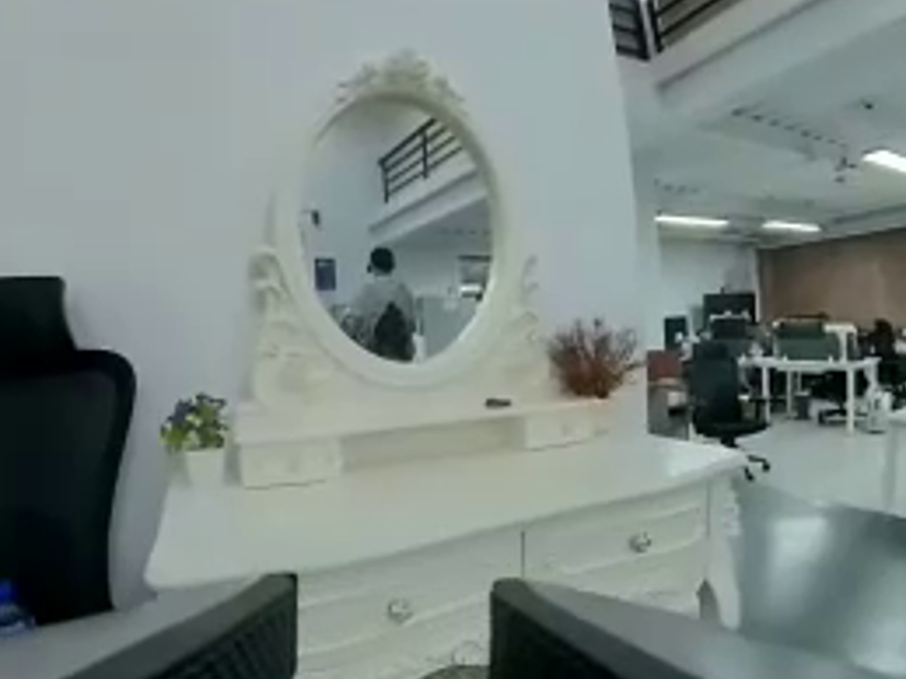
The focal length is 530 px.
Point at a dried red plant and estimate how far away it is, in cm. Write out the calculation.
Location: (592, 355)
Edges: (550, 358), (638, 358)
Span in pixels = 638 - 550 = 88 px
Actual span ≈ 19.9 cm
Distance = focal length × actual span / span in pixels = 530 × 19.9 / 88 = 119.9 cm
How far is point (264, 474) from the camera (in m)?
0.84
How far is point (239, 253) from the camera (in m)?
0.96
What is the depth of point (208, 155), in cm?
94.9
